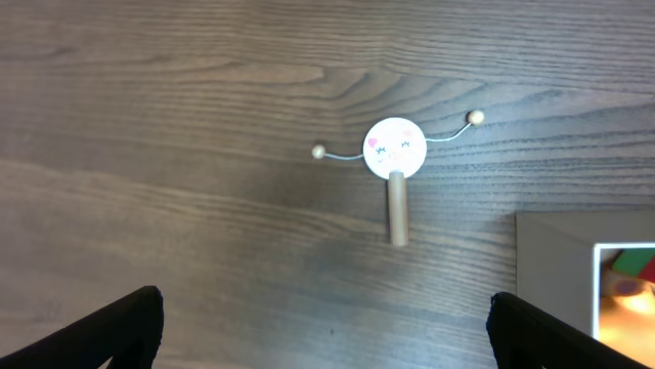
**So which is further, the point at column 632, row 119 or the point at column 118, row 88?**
I think the point at column 118, row 88.

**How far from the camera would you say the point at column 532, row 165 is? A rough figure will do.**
I'd say 26 cm.

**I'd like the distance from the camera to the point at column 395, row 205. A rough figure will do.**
Roughly 26 cm.

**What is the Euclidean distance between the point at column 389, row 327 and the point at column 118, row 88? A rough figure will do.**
~34 cm

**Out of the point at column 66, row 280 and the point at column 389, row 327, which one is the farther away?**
The point at column 66, row 280, by depth.

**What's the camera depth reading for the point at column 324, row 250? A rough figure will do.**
Around 29 cm.

